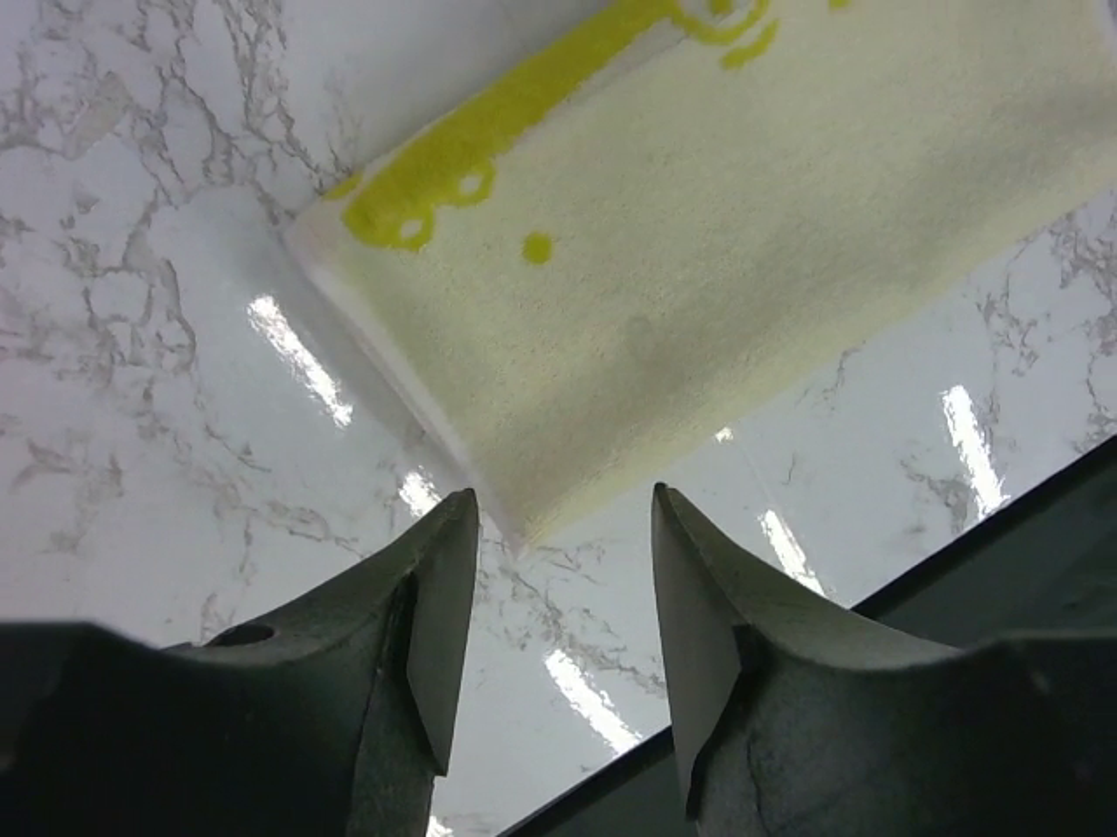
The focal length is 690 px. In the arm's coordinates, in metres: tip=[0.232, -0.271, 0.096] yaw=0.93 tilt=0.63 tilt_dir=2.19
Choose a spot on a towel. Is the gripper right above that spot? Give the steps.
Towel: pixel (700, 196)
Where the gripper would land: (513, 412)
Error right in the picture ≈ 0.060 m
Error up in the picture ≈ 0.066 m
Picture right, in the arm's axes = (cos(yaw), sin(yaw)) = (cos(0.93), sin(0.93)) = (0.598, 0.802)
Picture up, in the arm's axes = (-sin(yaw), cos(yaw)) = (-0.802, 0.598)
Move = error right × picture right + error up × picture up = 0.060 × (0.598, 0.802) + 0.066 × (-0.802, 0.598) = (-0.017, 0.088) m
Target = tip + move = (0.232, -0.271) + (-0.017, 0.088) = (0.215, -0.183) m
Length of the move = √((-0.017)² + 0.088²) = 0.090 m
Lined up (within 0.02 m)? 0.090 ≥ 0.02, so no
